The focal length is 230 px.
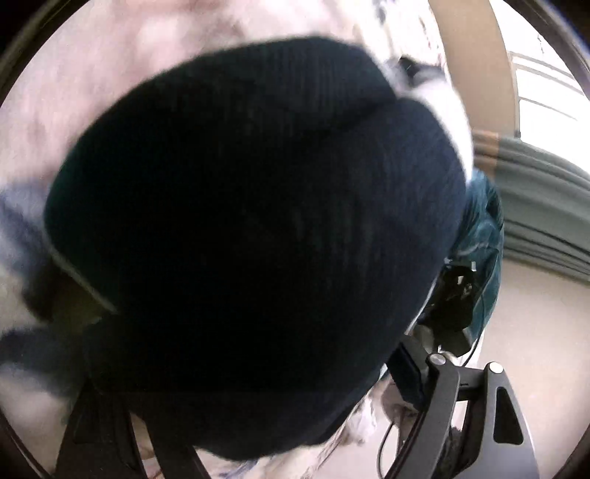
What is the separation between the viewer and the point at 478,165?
999mm

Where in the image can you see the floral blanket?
[92, 66]

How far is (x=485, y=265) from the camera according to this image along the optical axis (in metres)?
0.702

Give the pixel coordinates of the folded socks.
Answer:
(254,236)

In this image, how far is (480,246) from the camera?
0.648m
